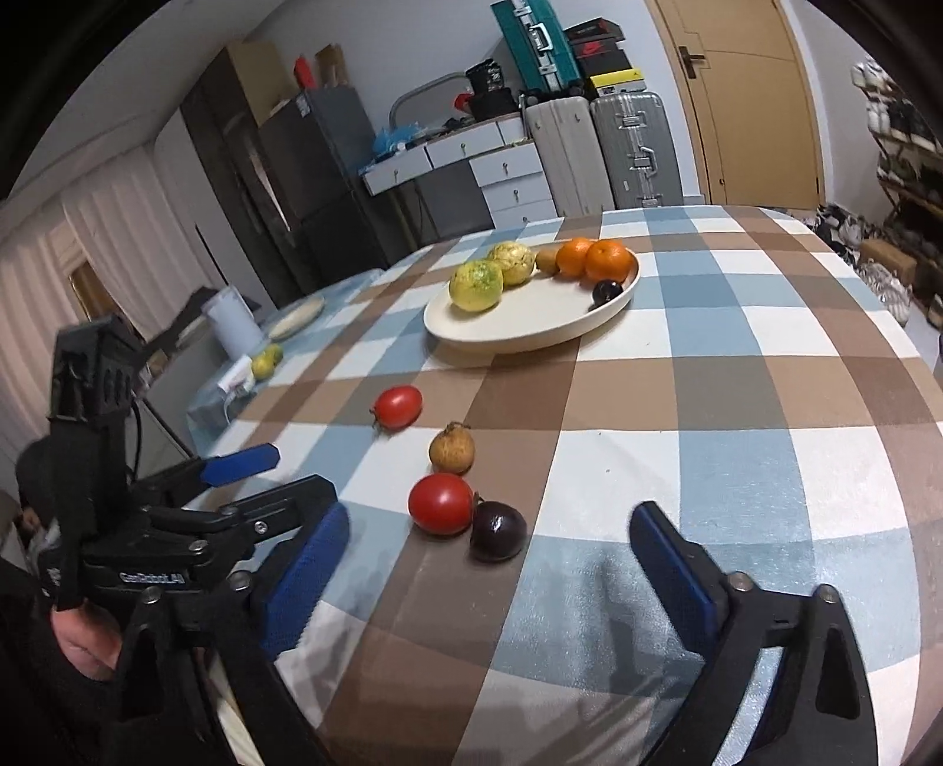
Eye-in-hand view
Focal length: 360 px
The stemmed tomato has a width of 4 centimetres.
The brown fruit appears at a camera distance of 19 centimetres.
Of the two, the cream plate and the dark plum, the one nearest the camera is the dark plum.
